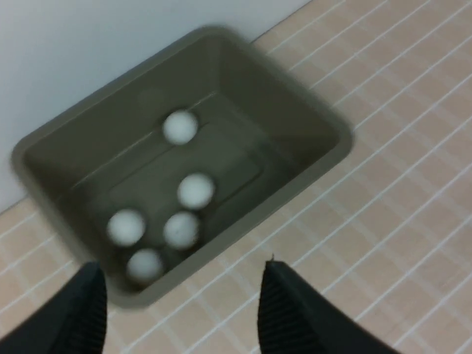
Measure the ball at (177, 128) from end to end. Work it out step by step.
Physical size ≈ 4.4 cm
Edge pixels: (165, 138), (194, 116)
Size in the image = √((194 - 165)² + (138 - 116)²) = 36 px
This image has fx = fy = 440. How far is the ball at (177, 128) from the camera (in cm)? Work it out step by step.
Distance from the camera = focal length · physical size / size in the image = 440 · 4.4 / 36 = 53.8 cm
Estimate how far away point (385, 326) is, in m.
0.443
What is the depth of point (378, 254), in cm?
47.6
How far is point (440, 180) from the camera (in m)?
0.507
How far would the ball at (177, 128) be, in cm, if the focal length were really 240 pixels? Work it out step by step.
Distance from the camera = focal length · physical size / size in the image = 240 · 4.4 / 36 = 29.3 cm
